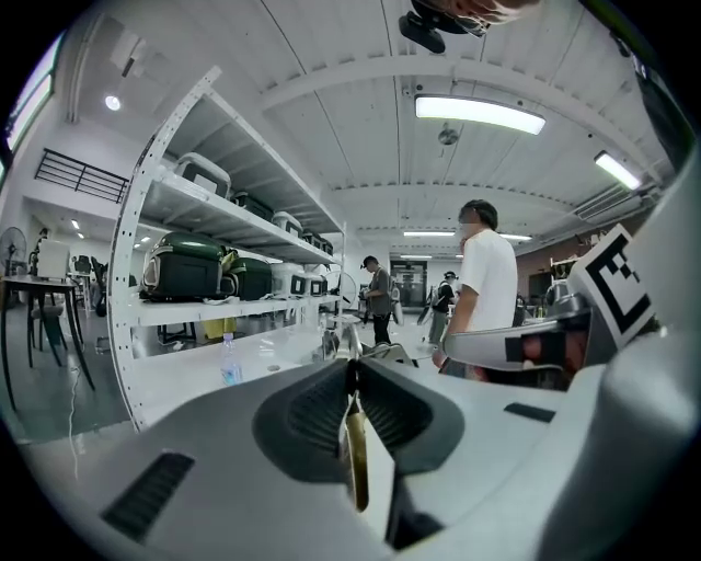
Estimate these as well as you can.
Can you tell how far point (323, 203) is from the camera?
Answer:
It's 101 inches away.
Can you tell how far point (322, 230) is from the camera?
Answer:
It's 81 inches away.
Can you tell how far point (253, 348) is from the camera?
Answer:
It's 42 inches away.
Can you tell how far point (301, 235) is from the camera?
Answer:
It's 54 inches away.
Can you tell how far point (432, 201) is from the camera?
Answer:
It's 114 inches away.
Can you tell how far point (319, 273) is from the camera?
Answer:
It's 89 inches away.
